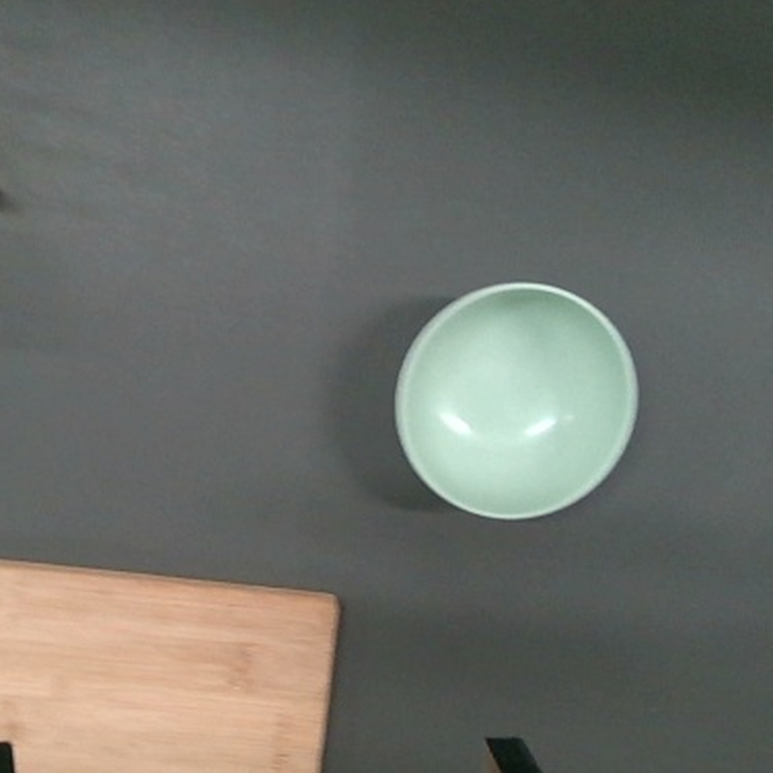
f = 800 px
The breadth of the pale green bowl is about 137mm.
From where the picture was taken, the wooden cutting board is about 539mm away.
A straight line from the wooden cutting board at <157, 702> to the pale green bowl at <517, 387> would be 313mm long.
The pale green bowl lies at roughly 491mm from the camera.
